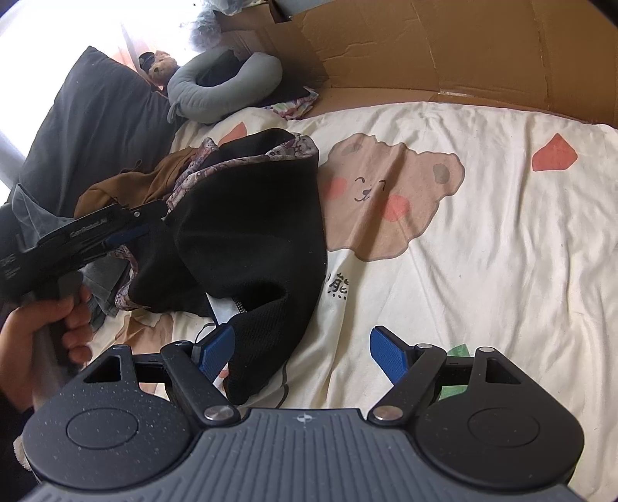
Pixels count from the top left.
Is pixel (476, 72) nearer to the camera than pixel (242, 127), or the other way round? Pixel (476, 72).
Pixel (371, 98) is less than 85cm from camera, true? Yep.
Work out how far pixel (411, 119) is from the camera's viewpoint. 37.4cm.
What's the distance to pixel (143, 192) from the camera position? 51.6cm.
